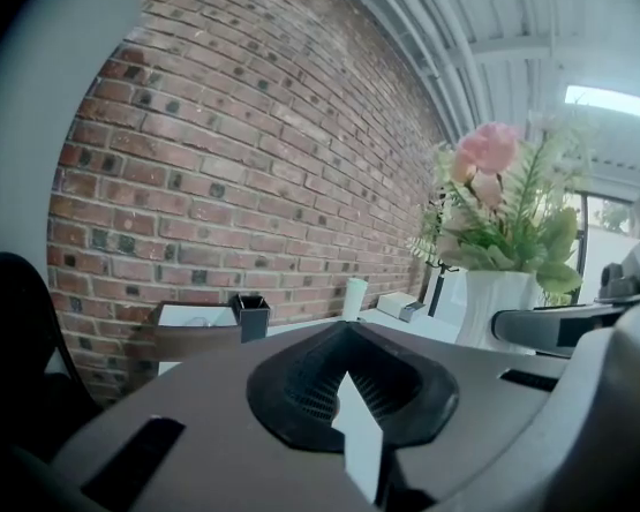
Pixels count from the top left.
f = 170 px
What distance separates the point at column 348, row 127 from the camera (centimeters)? 59.7
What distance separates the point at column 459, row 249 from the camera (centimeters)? 11.7
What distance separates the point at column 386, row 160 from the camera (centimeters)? 78.6
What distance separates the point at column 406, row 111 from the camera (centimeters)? 80.6
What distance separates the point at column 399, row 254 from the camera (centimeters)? 106.6
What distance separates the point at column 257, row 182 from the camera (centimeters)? 46.7
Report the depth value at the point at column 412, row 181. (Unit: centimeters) 99.2
